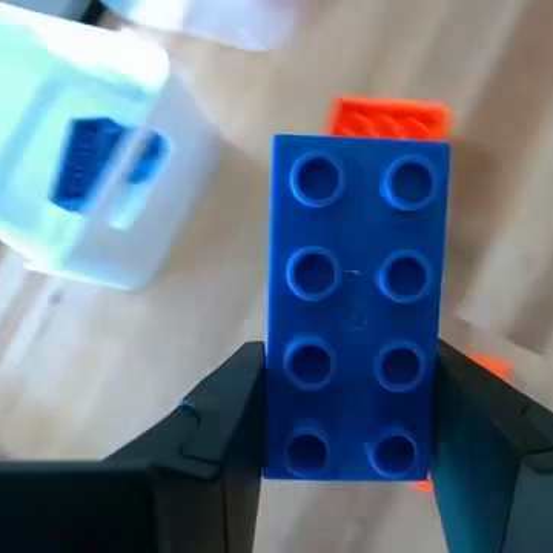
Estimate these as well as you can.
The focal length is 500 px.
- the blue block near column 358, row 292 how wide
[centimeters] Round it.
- 3 cm.
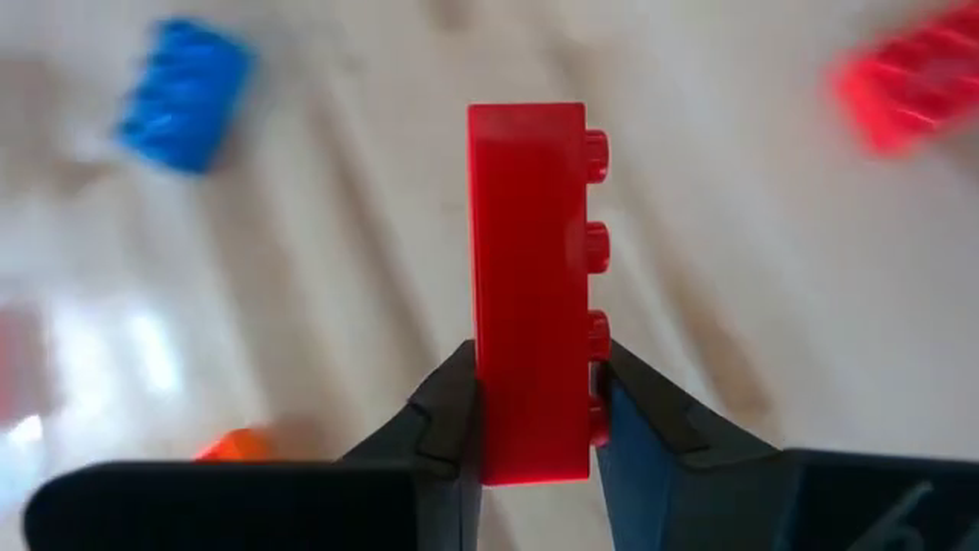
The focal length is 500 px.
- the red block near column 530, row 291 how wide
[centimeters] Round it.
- 2 cm.
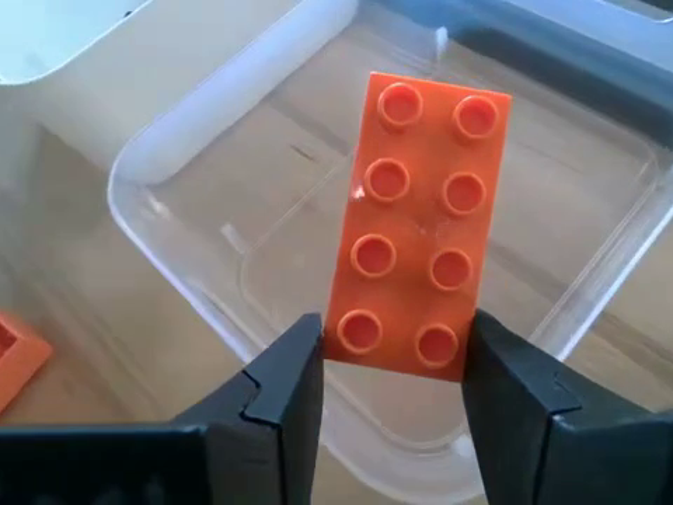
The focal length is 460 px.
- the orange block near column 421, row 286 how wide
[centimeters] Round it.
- 3 cm.
